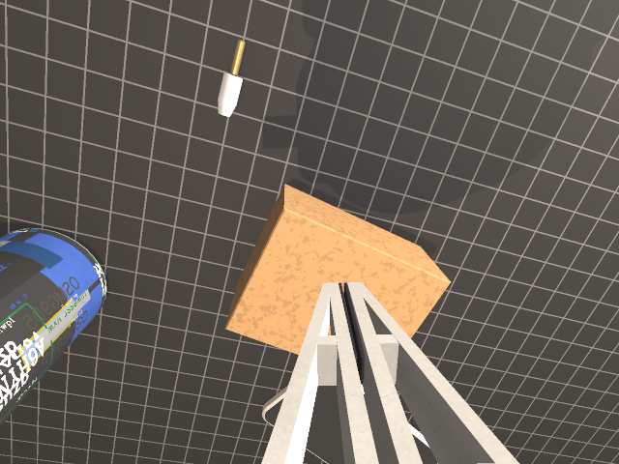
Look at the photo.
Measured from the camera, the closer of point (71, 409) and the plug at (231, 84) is the plug at (231, 84).
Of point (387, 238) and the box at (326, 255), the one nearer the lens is the box at (326, 255).
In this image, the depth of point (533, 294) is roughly 264 millimetres.
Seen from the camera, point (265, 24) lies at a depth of 190 millimetres.
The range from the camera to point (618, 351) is 290 millimetres.
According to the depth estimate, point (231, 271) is 243 millimetres from the camera.
